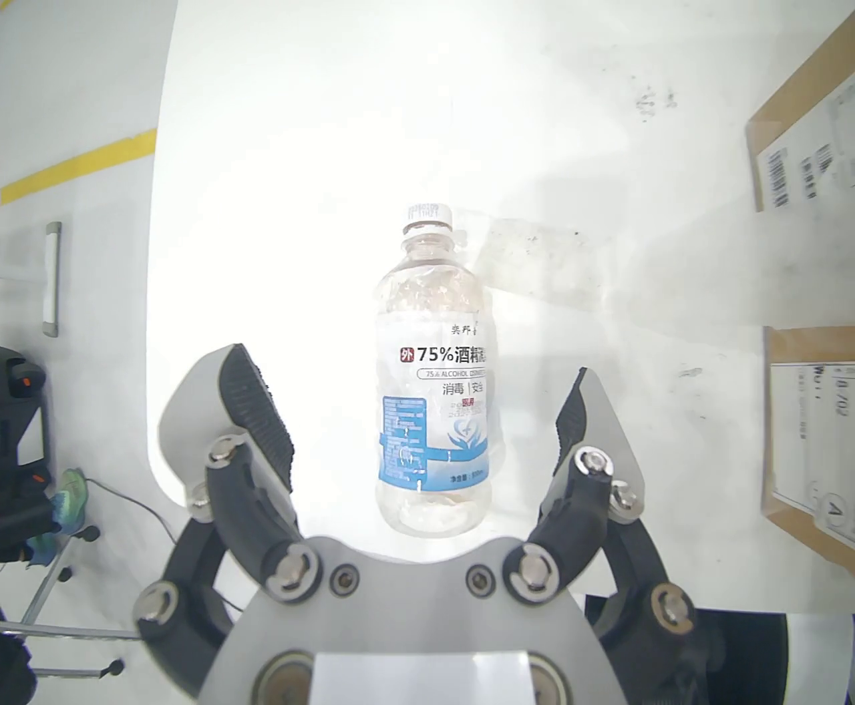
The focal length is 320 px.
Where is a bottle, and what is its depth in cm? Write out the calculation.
Pixel: (431, 331)
Edges: (377, 370), (486, 370)
Apparent span = 486 - 377 = 109 px
True span ≈ 5.7 cm
Distance = focal length · true span / apparent span = 320 · 5.7 / 109 = 16.7 cm
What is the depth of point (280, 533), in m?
0.067
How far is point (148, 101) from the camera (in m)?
1.053
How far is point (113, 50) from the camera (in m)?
1.105
